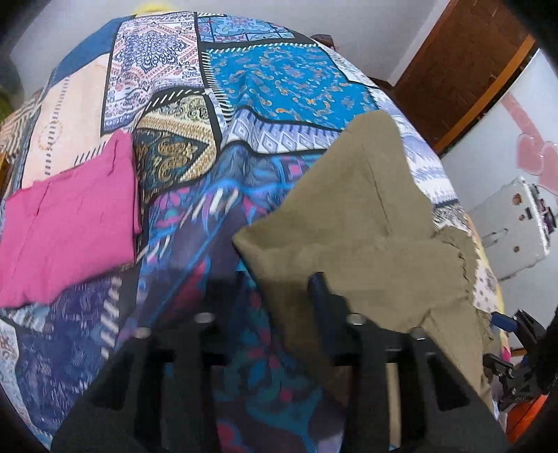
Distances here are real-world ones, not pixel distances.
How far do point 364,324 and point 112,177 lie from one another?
0.209m

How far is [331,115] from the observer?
23.5 cm

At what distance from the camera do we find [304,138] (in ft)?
0.602

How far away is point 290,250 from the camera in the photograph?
12.5 cm

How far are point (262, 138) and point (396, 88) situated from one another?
7.399ft

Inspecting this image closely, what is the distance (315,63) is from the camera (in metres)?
0.282

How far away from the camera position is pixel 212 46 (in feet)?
0.879

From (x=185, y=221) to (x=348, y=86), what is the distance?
1.035ft

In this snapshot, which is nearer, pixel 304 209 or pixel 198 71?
pixel 304 209

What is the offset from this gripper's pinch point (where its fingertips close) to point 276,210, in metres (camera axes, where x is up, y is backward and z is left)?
(0.043, -0.004, 0.002)

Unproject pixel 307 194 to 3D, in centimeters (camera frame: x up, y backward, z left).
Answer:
(2.0, -14.4, -1.8)

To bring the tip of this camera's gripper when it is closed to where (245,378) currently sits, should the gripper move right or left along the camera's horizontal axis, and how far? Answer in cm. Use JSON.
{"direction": "left", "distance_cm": 1.9}

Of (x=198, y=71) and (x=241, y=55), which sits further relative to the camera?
(x=241, y=55)

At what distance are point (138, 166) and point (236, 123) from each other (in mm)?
93

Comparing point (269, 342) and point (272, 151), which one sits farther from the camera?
point (272, 151)

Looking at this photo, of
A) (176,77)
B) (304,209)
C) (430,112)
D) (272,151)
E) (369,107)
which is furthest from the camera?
(430,112)

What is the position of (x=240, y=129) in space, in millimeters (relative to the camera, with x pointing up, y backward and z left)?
(70, -145, 30)

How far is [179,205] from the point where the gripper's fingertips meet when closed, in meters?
0.083

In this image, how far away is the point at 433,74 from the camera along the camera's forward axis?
1.162 meters

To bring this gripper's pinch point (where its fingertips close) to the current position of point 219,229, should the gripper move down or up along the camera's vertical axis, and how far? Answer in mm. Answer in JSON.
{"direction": "up", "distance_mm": 32}

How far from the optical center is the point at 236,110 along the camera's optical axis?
0.162 m

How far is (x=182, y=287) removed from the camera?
0.299ft

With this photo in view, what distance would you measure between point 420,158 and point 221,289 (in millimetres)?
303

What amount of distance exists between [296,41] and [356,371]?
1.564ft

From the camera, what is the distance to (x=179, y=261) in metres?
0.095

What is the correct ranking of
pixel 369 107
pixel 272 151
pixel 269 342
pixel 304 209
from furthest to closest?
1. pixel 369 107
2. pixel 272 151
3. pixel 304 209
4. pixel 269 342

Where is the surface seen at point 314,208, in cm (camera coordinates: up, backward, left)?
(1.1, -14.2, -2.3)
